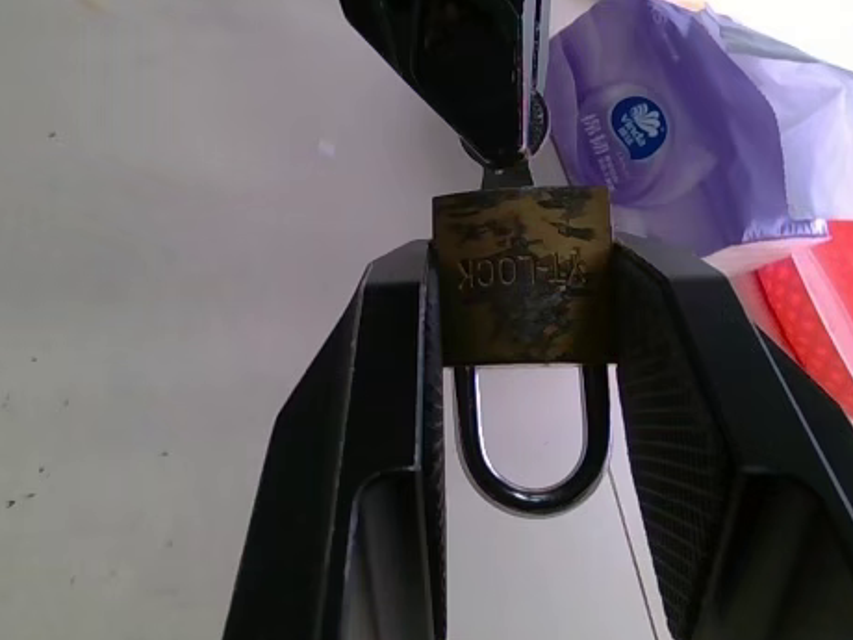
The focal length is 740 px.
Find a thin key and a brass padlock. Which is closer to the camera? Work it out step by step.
Thin key: at (507, 166), depth ~ 11.6 cm
Brass padlock: at (523, 275), depth ~ 9.3 cm
Depths: 9.3 < 11.6
Answer: brass padlock
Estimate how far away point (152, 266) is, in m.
0.180
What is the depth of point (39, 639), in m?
0.133
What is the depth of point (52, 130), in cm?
17.9
